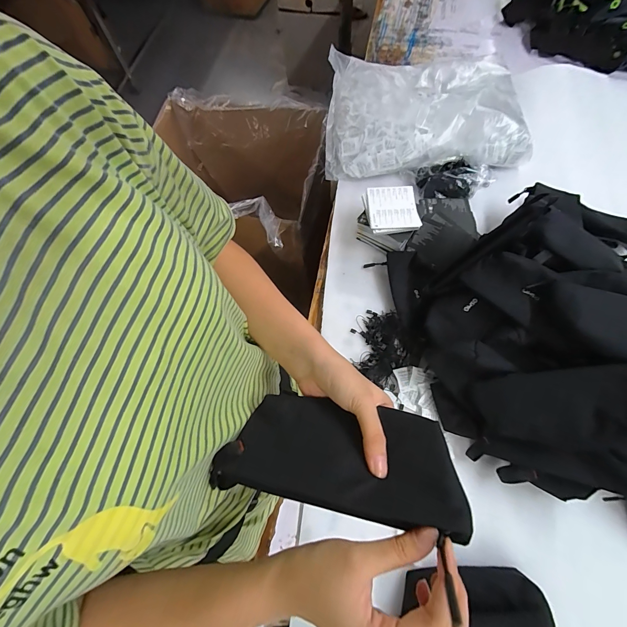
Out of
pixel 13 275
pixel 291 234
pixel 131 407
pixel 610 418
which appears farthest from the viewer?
pixel 291 234

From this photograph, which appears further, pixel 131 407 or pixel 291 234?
pixel 291 234

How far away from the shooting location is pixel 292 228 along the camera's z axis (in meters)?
0.927

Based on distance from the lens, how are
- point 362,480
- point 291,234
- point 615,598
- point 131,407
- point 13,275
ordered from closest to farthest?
point 13,275, point 131,407, point 362,480, point 615,598, point 291,234

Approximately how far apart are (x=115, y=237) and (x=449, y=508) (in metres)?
0.288

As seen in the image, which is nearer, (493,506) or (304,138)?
(493,506)

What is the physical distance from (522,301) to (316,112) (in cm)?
95.2

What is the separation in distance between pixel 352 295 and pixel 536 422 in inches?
13.88

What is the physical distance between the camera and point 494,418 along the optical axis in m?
0.454

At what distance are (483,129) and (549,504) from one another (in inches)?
28.89

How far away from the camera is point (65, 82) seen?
172 millimetres

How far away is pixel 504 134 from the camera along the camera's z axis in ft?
2.290

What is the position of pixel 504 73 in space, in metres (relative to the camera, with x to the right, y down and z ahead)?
(0.488, -0.611, 0.804)

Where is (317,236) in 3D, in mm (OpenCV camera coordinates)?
(13, -257, 1054)

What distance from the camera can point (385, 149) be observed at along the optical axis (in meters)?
0.702

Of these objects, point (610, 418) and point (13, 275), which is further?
point (610, 418)

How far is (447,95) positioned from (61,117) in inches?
31.52

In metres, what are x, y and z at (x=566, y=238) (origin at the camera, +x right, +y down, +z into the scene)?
(0.422, -0.126, 0.527)

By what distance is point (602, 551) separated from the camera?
1.492 ft

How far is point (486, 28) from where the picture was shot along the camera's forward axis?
0.959 metres

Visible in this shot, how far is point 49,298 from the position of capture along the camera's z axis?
17.3cm

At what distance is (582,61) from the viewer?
88.8 cm

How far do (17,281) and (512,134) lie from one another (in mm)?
881
